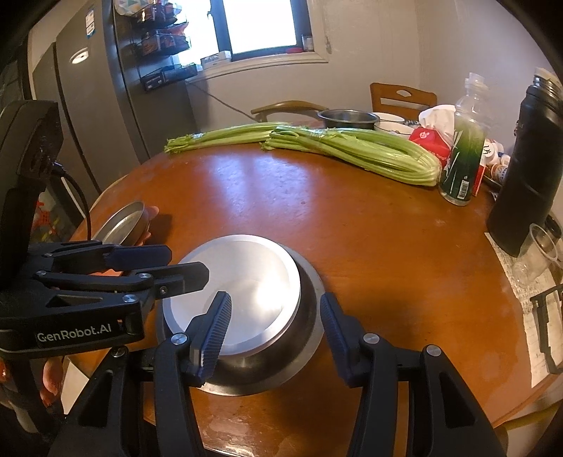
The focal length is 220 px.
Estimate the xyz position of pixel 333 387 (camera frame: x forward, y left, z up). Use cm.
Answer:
(14.4, -4.5, -12.1)

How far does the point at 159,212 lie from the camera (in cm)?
36.2

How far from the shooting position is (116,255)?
12.8 cm

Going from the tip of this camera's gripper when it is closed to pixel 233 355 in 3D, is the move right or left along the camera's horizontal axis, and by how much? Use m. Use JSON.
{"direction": "left", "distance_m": 0.028}

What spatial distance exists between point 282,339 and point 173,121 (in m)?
1.358

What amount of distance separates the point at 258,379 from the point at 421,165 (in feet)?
1.254

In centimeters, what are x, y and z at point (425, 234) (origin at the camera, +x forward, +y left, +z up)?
(24.8, -20.2, 0.8)

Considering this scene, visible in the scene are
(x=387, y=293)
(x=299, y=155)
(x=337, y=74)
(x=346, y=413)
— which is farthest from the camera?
(x=337, y=74)

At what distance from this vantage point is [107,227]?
301mm

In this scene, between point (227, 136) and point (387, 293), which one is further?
point (227, 136)

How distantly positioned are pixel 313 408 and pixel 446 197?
375 millimetres

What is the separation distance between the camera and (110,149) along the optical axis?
78.5 centimetres

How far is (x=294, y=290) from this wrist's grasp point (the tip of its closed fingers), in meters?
0.018

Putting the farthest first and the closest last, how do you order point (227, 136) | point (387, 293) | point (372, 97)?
point (372, 97) → point (227, 136) → point (387, 293)

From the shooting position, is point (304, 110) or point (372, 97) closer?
point (372, 97)

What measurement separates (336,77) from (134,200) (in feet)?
4.227

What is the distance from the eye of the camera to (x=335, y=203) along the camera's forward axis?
1.039 feet

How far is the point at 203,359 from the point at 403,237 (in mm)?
268

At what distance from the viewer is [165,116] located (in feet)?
3.184

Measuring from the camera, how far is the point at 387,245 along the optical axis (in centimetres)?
24.5

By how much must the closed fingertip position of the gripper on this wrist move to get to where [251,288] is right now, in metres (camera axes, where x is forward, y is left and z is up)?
(0.048, 0.023, -0.004)

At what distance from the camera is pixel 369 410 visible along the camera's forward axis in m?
0.043

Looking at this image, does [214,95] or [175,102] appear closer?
[175,102]

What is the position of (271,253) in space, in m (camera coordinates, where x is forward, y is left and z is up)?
(0.171, 0.005, -0.011)

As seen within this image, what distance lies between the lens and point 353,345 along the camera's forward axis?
0.241ft

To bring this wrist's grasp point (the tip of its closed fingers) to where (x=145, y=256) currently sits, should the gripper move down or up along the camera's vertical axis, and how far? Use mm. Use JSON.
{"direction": "up", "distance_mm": 24}

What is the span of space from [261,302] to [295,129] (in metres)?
0.426
